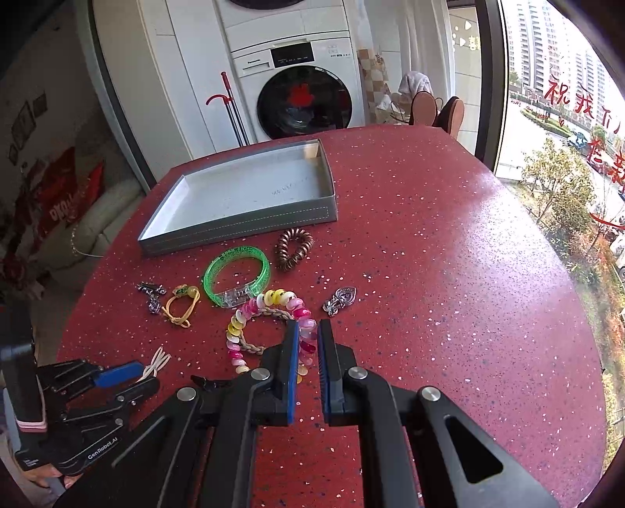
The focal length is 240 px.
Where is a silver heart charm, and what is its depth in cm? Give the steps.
Position in the image: (340, 299)
Edge pixels: (327, 313), (354, 287)
Size in pixels = √((354 - 327)² + (313 - 287)²) = 37 px
True size ≈ 3.4 cm
Depth = focal length × true size / size in pixels = 240 × 3.4 / 37 = 22.1 cm
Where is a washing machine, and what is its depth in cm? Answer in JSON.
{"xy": [301, 90], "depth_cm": 98.4}
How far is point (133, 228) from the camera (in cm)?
41.4
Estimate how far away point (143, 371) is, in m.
0.195
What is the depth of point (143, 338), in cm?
22.5
